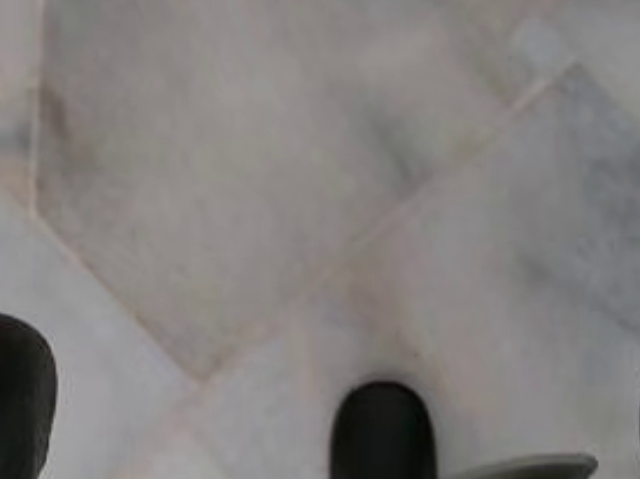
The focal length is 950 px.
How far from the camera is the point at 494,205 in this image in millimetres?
644

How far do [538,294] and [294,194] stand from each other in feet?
0.580

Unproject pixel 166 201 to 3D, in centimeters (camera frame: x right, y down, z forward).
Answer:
(-10.5, -2.6, 64.9)

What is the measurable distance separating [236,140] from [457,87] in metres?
0.153

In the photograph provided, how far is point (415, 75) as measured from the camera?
657 mm

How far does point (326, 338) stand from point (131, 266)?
5.59 inches

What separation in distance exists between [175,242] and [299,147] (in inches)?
4.16

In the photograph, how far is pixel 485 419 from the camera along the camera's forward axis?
2.046 ft

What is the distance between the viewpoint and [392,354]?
2.069ft

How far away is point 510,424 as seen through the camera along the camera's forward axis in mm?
623

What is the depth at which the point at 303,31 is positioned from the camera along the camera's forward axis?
26.08 inches

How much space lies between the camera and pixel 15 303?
0.643 meters

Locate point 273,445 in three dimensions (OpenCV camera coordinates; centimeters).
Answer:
(-3.2, 13.8, 62.3)

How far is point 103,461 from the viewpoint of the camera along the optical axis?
2.054 ft

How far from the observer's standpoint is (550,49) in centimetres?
65.8

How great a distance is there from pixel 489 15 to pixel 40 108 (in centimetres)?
31.3

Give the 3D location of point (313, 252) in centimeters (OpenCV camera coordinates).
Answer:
(-0.5, 0.9, 64.2)

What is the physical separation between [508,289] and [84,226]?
0.290m
